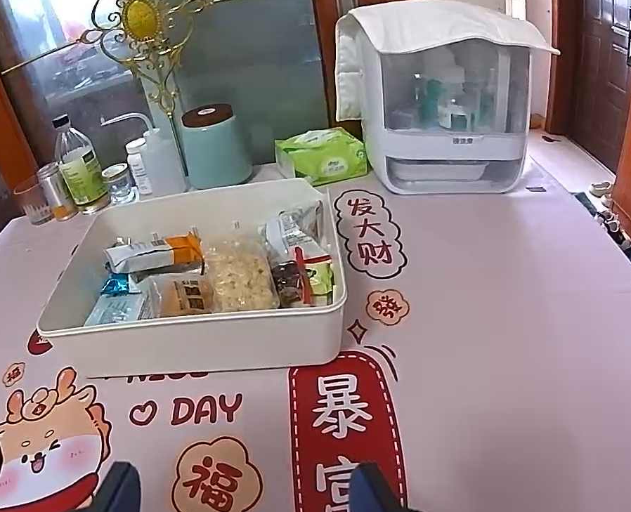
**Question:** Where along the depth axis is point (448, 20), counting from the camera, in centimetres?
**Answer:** The estimated depth of point (448, 20) from the camera is 51.5 centimetres.

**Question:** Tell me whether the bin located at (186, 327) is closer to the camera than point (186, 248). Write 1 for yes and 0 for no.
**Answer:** 1

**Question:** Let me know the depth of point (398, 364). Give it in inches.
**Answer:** In this image, the depth of point (398, 364) is roughly 16.3 inches.

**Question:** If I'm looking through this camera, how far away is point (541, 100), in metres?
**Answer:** Looking through the camera, point (541, 100) is about 2.786 metres away.

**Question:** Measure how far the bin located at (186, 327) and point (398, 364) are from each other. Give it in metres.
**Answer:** The bin located at (186, 327) and point (398, 364) sit about 0.208 metres from each other.

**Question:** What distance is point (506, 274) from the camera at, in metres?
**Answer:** Point (506, 274) sits 0.516 metres from the camera.

